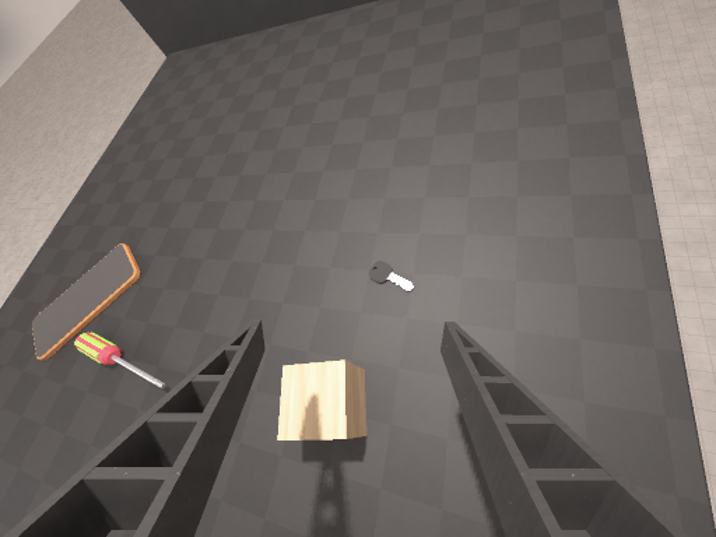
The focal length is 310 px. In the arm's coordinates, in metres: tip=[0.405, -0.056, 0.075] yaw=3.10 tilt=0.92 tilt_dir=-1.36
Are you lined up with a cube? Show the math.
Cube: at (322, 402)
Spot straight below the gripper: (396, 368)
Error right in the picture ≈ -0.040 m
Error up in the picture ≈ -0.026 m
Picture right, in the arm's axes = (cos(yaw), sin(yaw)) = (cos(3.10), sin(3.10)) = (-0.999, 0.042)
Picture up, in the arm's axes = (-sin(yaw), cos(yaw)) = (-0.042, -0.999)
Move = error right · picture right + error up · picture up = -0.040 · (-0.999, 0.042) + (-0.026) · (-0.042, -0.999) = (0.041, 0.024) m
Goal = tip + move = (0.405, -0.056) + (0.041, 0.024) = (0.446, -0.032) m
Distance to move = √(0.041² + 0.024²) = 0.048 m
Lined up (within 0.02 m)? 0.048 ≥ 0.02, so no
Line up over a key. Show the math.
Key: at (389, 274)
Spot straight below the gripper: (396, 368)
Error right in the picture ≈ -0.001 m
Error up in the picture ≈ 0.078 m
Picture right, in the arm's axes = (cos(yaw), sin(yaw)) = (cos(3.10), sin(3.10)) = (-0.999, 0.042)
Picture up, in the arm's axes = (-sin(yaw), cos(yaw)) = (-0.042, -0.999)
Move = error right · picture right + error up · picture up = -0.001 · (-0.999, 0.042) + 0.078 · (-0.042, -0.999) = (-0.002, -0.078) m
Goal = tip + move = (0.405, -0.056) + (-0.002, -0.078) = (0.403, -0.134) m
Distance to move = √((-0.002)² + (-0.078)²) = 0.078 m
Lined up to begin with (within 0.02 m)? 0.078 ≥ 0.02, so no
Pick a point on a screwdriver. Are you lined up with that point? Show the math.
Screwdriver: at (109, 354)
Spot straight below the gripper: (396, 368)
Error right in the picture ≈ -0.290 m
Error up in the picture ≈ 0.022 m
Picture right, in the arm's axes = (cos(yaw), sin(yaw)) = (cos(3.10), sin(3.10)) = (-0.999, 0.042)
Picture up, in the arm's axes = (-sin(yaw), cos(yaw)) = (-0.042, -0.999)
Move = error right · picture right + error up · picture up = -0.290 · (-0.999, 0.042) + 0.022 · (-0.042, -0.999) = (0.289, -0.034) m
Goal = tip + move = (0.405, -0.056) + (0.289, -0.034) = (0.694, -0.090) m
Distance to move = √(0.289² + (-0.034)²) = 0.291 m
Lined up (within 0.02 m)? 0.291 ≥ 0.02, so no
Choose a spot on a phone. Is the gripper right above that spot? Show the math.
Phone: at (84, 301)
Spot straight below the gripper: (396, 368)
Error right in the picture ≈ -0.373 m
Error up in the picture ≈ 0.090 m
Picture right, in the arm's axes = (cos(yaw), sin(yaw)) = (cos(3.10), sin(3.10)) = (-0.999, 0.042)
Picture up, in the arm's axes = (-sin(yaw), cos(yaw)) = (-0.042, -0.999)
Move = error right · picture right + error up · picture up = -0.373 · (-0.999, 0.042) + 0.090 · (-0.042, -0.999) = (0.369, -0.106) m
Goal = tip + move = (0.405, -0.056) + (0.369, -0.106) = (0.774, -0.162) m
Distance to move = √(0.369² + (-0.106)²) = 0.384 m
Lined up (within 0.02 m)? 0.384 ≥ 0.02, so no
